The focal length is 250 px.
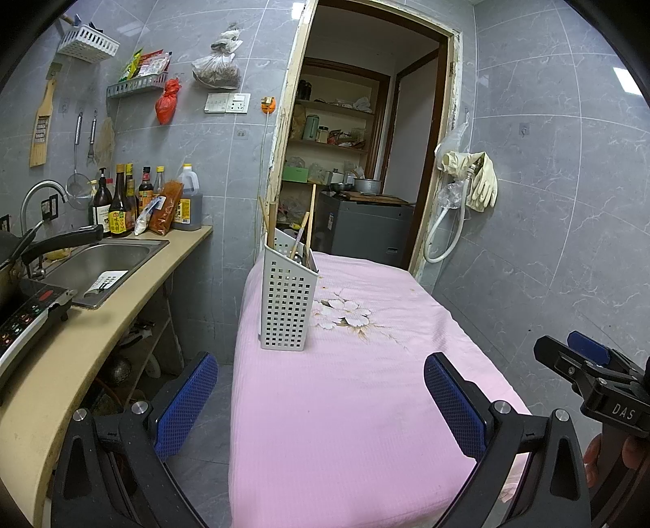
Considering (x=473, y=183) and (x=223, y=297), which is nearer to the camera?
(x=473, y=183)

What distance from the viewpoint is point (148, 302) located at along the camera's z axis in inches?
33.69

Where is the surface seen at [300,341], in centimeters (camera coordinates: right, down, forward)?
(-3.2, 9.0, 38.1)

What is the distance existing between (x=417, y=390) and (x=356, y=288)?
33.1 centimetres

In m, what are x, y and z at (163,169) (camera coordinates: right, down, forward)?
(-0.618, -0.444, 0.761)

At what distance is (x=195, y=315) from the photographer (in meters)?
1.073

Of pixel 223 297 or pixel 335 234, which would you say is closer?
pixel 223 297

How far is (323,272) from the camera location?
663 mm

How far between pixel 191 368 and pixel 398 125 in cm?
215.4

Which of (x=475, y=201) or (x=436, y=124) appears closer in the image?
(x=475, y=201)

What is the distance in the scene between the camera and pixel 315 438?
250mm

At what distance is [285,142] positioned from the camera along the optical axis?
86.6 cm

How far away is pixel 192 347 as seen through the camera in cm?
114.8

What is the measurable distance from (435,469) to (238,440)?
0.766 ft

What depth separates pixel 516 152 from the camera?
624 millimetres

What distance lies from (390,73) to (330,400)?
2.503m

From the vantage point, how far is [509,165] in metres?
0.675

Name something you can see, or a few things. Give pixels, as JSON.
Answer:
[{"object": "steel sink", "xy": [101, 259]}]
